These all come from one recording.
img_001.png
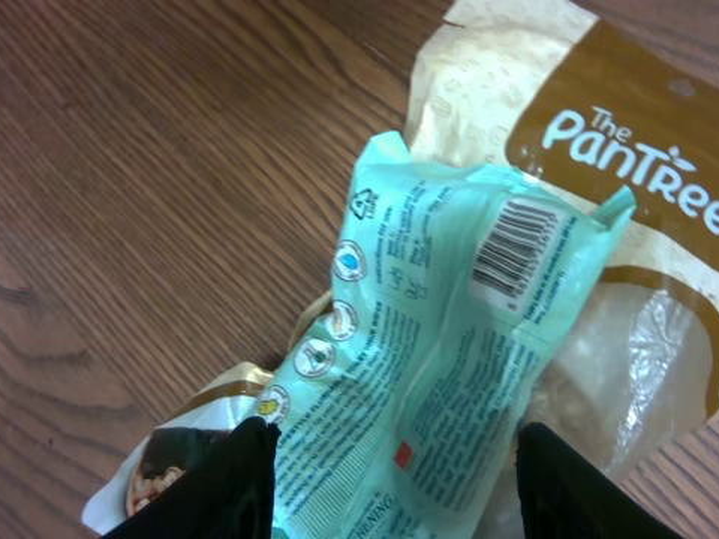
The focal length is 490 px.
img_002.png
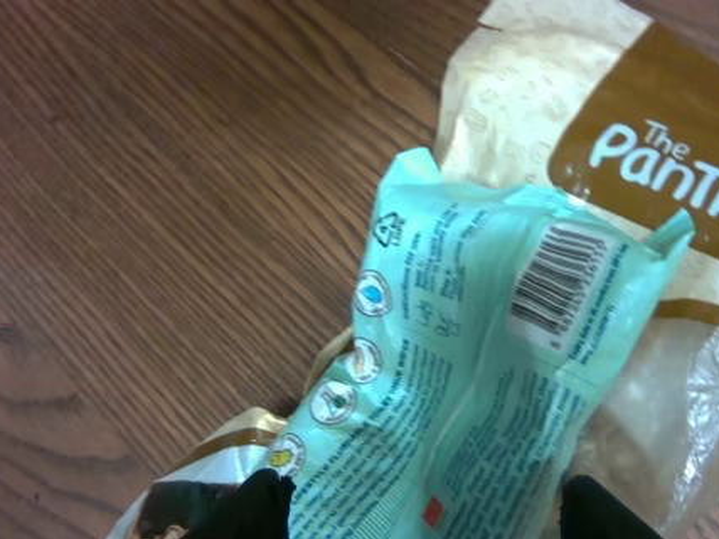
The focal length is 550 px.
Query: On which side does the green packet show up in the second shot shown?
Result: Right.
